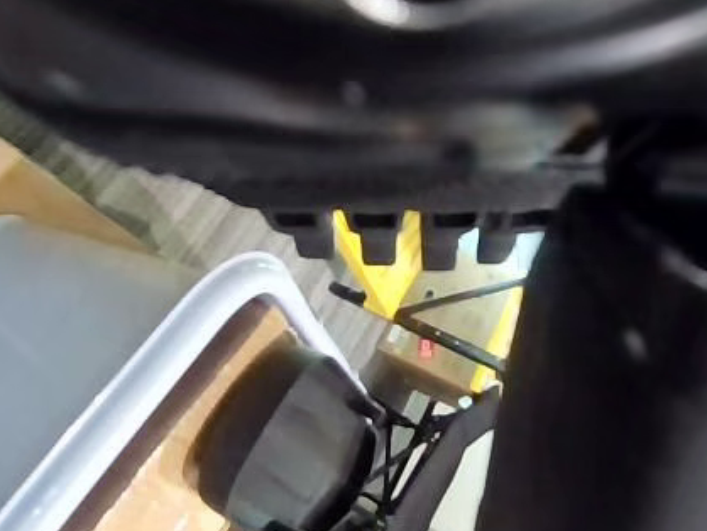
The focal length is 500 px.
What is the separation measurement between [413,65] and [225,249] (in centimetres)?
117.1

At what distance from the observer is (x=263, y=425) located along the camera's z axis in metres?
0.38

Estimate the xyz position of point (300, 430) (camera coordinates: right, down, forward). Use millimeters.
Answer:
(-46, 151, 464)

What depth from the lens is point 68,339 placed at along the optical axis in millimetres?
413

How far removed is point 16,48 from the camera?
5.0cm

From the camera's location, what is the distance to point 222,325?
0.40m

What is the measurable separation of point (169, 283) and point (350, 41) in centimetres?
38.9

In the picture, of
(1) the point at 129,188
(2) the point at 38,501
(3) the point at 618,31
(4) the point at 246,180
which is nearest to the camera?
(3) the point at 618,31

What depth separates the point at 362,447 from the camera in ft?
1.94

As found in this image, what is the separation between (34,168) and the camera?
23.81 inches

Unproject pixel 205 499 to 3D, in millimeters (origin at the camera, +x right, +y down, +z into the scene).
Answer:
(-111, 181, 401)

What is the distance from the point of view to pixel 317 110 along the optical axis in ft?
0.17

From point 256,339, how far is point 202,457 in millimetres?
95

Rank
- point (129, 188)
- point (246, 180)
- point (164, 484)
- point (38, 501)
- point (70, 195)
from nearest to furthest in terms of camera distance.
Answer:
point (246, 180) → point (38, 501) → point (164, 484) → point (70, 195) → point (129, 188)

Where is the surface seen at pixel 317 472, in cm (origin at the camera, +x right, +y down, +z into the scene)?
(-3.5, 21.4, 51.8)

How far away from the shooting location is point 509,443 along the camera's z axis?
0.06m

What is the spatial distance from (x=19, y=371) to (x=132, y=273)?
0.341 ft

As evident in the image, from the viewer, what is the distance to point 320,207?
3.44 inches

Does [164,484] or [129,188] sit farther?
[129,188]

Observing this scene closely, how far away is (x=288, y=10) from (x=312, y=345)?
0.46 m

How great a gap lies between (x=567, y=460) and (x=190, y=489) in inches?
16.24

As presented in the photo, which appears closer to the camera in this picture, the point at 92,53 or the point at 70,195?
the point at 92,53

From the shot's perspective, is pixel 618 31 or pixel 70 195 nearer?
pixel 618 31
